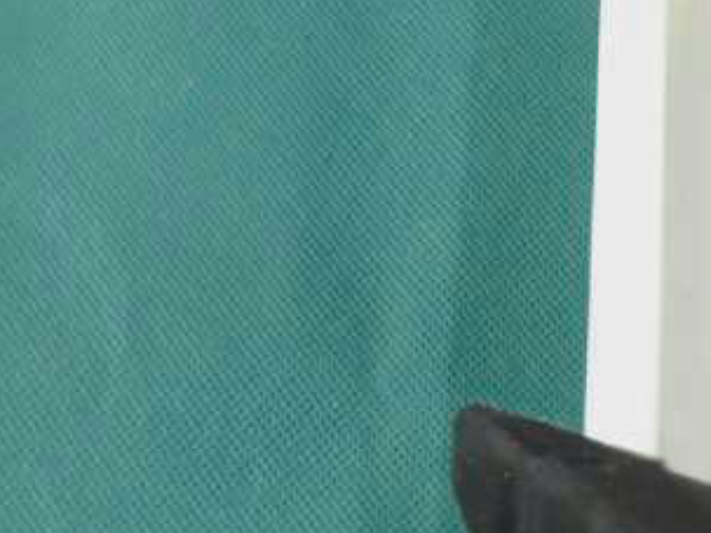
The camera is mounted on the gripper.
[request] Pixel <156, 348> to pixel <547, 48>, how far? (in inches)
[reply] around 3.6 inches
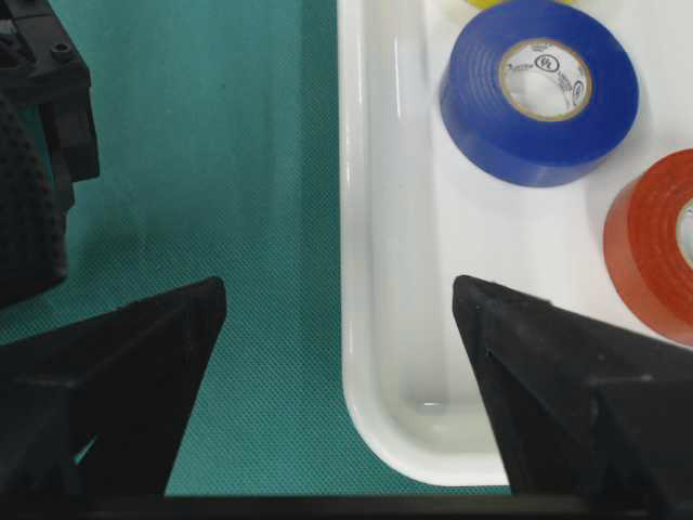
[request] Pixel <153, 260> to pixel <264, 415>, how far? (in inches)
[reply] around 2.7 inches
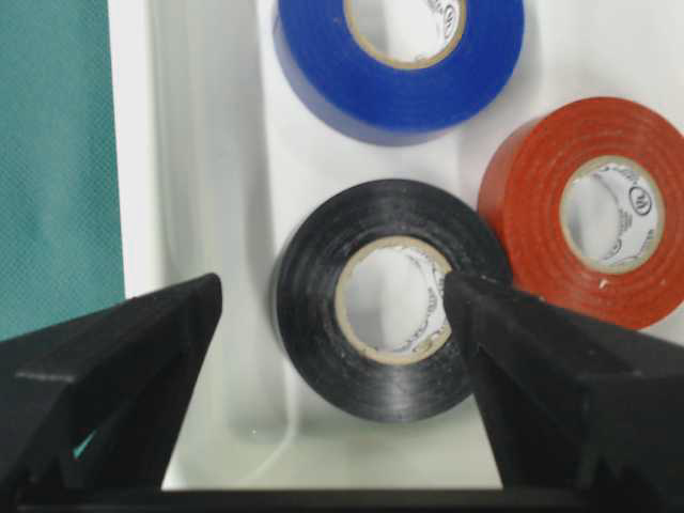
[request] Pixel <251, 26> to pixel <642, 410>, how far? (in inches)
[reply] around 6.7 inches
